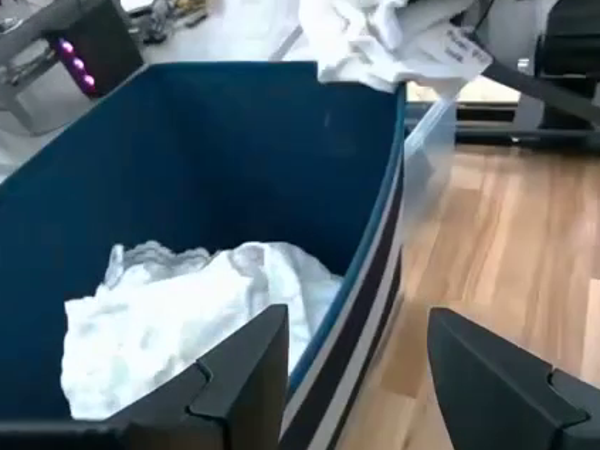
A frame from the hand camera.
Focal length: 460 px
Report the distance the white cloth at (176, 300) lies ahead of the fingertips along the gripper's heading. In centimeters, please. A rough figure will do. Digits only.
21
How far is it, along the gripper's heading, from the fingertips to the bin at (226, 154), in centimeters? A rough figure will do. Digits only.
37
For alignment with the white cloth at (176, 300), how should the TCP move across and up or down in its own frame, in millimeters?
left: 116, down: 93
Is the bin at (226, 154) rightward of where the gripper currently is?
No.
